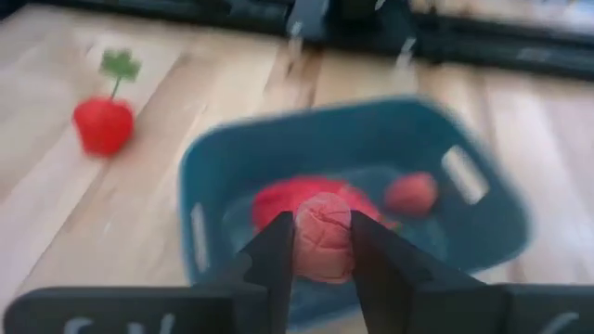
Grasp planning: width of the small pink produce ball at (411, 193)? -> About 2.9 cm.
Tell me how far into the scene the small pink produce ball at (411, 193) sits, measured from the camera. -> Close to 18.9 cm.
